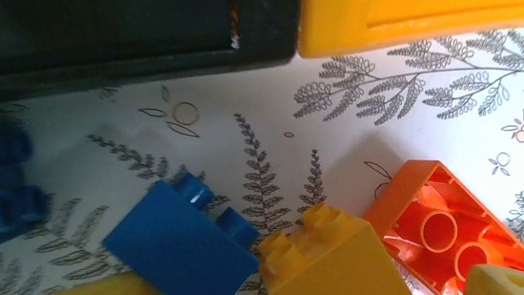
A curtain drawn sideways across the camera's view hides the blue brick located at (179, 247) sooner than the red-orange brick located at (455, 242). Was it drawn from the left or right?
Left.

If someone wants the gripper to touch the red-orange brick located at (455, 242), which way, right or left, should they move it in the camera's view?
Right.

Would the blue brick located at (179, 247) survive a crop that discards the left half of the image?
No.

